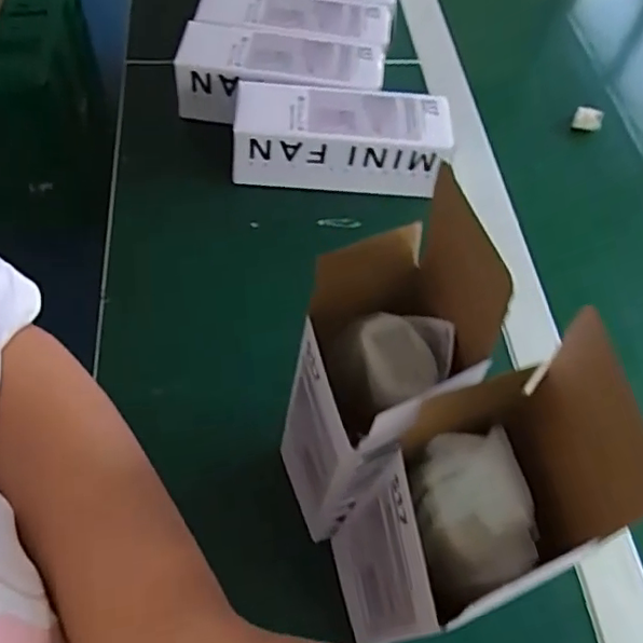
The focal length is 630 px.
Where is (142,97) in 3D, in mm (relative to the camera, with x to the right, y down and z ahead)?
(-180, -226, 621)

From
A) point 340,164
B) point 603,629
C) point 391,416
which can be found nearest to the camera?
point 391,416

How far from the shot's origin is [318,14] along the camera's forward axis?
0.564 m

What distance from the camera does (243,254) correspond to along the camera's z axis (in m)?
0.593

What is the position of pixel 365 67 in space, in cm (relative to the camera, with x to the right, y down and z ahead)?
(3.7, -21.7, 53.4)

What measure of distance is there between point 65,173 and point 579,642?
1.347 m

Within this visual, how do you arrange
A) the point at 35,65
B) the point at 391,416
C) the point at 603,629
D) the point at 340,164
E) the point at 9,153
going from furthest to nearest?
the point at 9,153, the point at 35,65, the point at 340,164, the point at 603,629, the point at 391,416

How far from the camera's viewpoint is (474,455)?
0.784ft

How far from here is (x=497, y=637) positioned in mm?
383

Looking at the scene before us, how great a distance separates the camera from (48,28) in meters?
1.135

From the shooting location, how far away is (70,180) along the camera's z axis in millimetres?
1398

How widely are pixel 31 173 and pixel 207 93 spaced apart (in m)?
1.008

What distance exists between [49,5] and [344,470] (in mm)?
1315

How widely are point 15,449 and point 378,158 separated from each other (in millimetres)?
350

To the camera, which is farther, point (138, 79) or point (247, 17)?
point (138, 79)

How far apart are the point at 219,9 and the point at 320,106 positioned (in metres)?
0.150

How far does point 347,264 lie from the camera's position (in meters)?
0.258

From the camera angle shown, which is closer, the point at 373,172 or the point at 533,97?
the point at 373,172

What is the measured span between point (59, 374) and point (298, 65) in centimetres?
33.9

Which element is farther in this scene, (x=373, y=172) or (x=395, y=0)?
(x=395, y=0)

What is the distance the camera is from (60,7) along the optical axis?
4.052 feet

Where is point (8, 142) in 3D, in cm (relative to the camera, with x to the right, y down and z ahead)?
(-67.3, -38.3, 130.9)

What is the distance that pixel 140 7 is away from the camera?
0.823m
